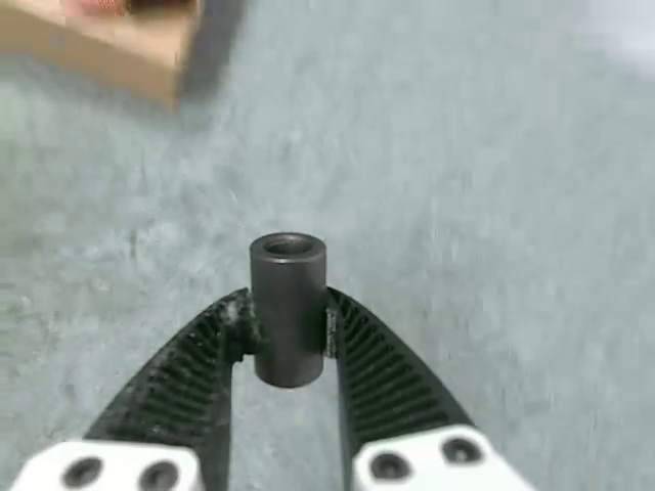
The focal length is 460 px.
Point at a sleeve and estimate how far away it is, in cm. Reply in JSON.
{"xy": [287, 275], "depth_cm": 10.6}
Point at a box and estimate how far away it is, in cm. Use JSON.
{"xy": [103, 46], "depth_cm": 22.6}
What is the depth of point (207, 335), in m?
0.11
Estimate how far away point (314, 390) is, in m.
0.25
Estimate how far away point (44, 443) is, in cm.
20.0
